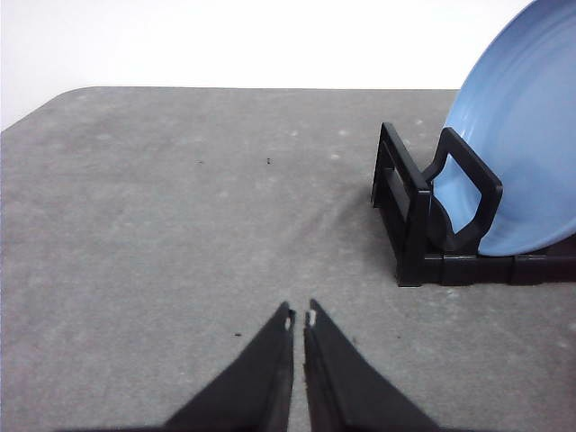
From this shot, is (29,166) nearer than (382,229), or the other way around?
(382,229)

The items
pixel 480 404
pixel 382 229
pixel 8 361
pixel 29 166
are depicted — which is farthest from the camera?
pixel 29 166

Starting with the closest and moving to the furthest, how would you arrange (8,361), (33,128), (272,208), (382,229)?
1. (8,361)
2. (382,229)
3. (272,208)
4. (33,128)

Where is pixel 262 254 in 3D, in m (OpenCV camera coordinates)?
(-0.030, 0.031, 0.327)

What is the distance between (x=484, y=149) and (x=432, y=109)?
289 mm

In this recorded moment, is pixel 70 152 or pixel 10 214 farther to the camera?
pixel 70 152

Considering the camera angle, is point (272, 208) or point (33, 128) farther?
point (33, 128)

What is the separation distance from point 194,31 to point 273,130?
0.829 feet

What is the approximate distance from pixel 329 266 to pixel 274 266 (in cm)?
4.3

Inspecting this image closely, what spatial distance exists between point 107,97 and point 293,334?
682 millimetres

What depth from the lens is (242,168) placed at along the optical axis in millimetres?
454

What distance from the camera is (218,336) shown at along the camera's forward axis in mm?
258

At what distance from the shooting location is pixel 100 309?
0.277 m

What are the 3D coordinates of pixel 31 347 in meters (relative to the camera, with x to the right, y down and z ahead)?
(-0.164, 0.081, 0.250)

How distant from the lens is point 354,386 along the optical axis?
0.079 m

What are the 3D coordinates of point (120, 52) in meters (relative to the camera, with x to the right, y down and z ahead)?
(-0.298, -0.271, 0.683)

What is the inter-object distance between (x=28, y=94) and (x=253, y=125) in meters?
0.448

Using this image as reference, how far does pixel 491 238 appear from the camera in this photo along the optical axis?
29.4 cm

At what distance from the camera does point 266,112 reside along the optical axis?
24.17 inches

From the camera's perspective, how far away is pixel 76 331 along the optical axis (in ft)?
0.857

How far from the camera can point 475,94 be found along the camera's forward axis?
373mm

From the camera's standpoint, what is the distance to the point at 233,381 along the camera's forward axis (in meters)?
0.081

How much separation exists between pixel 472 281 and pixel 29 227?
1.207 ft
